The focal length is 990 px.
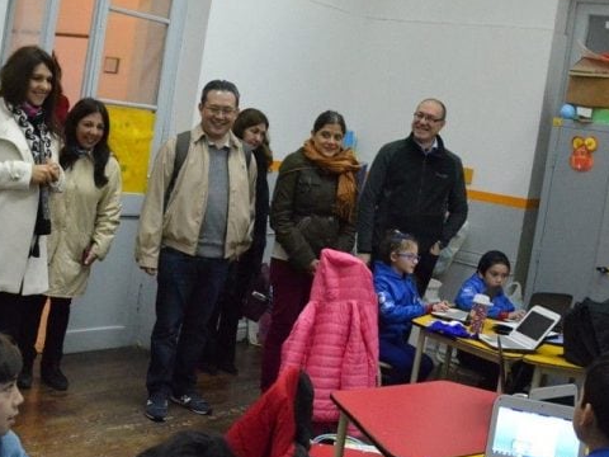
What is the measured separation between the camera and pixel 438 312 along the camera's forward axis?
4.89 metres

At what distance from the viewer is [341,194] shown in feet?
16.8

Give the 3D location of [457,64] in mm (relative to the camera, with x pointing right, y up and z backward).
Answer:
(1062, 1140, -6875)

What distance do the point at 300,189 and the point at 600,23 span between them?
9.38 ft

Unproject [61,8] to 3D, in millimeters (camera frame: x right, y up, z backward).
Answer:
(-1341, 1215, -5536)

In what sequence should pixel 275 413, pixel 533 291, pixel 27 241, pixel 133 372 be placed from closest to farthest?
pixel 275 413 → pixel 27 241 → pixel 133 372 → pixel 533 291

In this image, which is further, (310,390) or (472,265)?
(472,265)

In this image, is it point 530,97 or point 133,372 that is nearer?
point 133,372

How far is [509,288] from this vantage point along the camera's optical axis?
20.9 feet

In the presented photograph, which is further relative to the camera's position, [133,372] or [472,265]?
[472,265]

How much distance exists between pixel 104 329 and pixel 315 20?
2532 millimetres

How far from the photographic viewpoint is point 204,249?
185 inches

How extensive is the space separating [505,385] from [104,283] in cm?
247

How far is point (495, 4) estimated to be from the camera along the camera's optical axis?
6736 millimetres

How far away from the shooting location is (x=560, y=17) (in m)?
6.57

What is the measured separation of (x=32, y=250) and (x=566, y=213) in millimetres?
3405

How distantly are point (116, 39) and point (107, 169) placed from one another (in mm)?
970

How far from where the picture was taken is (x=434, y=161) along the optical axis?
5.46 meters

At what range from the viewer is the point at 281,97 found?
6.53 meters

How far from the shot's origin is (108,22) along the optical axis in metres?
5.38

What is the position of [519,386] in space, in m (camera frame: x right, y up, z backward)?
(1.15, -0.84, -5.22)

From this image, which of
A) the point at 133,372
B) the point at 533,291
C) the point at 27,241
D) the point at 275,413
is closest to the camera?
the point at 275,413

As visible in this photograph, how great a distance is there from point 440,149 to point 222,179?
1381mm
